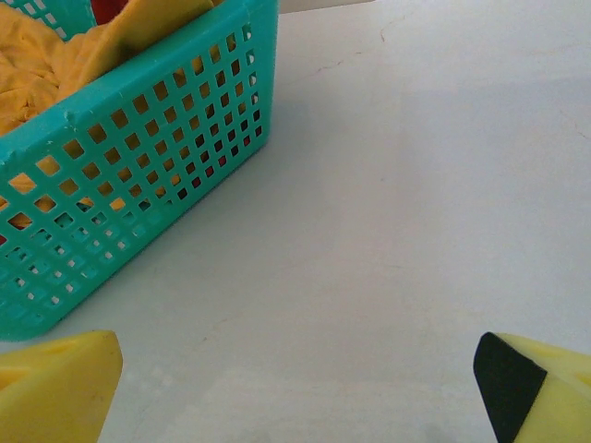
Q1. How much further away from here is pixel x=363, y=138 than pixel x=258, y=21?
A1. approx. 0.073 meters

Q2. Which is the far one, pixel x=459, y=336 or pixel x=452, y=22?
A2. pixel x=452, y=22

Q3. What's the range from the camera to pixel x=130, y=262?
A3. approx. 0.209 meters

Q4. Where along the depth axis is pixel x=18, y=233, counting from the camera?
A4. approx. 0.138 meters

